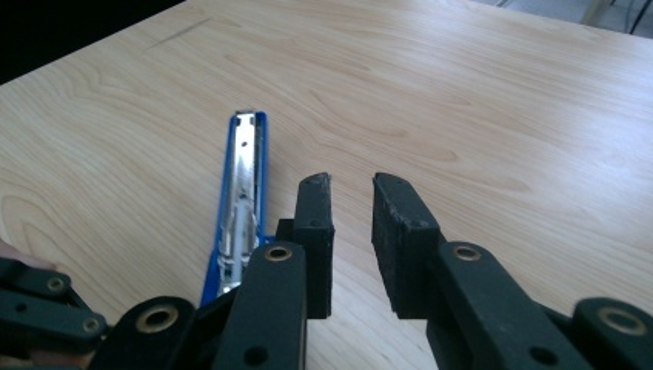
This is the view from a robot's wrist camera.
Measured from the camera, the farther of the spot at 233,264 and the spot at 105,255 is the spot at 105,255.
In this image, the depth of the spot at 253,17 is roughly 407 mm.
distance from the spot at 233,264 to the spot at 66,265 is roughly 124 mm
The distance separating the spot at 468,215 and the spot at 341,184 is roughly 85 mm.
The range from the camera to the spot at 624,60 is 301 mm.
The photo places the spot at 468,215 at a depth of 210 mm.
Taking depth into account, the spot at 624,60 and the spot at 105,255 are 447 mm apart.
